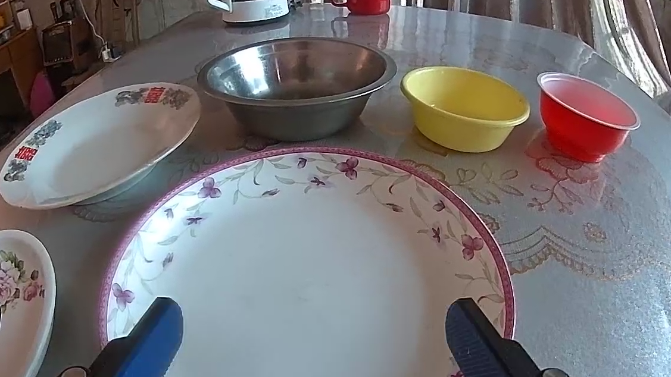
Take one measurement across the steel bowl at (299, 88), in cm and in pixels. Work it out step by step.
Actual size ≈ 14.7 cm
Opposite edges: (200, 89), (378, 89)
Apparent size = 378 - 200 = 178 px
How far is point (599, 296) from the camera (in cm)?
17.2
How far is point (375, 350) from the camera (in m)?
0.162
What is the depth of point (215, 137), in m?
0.339
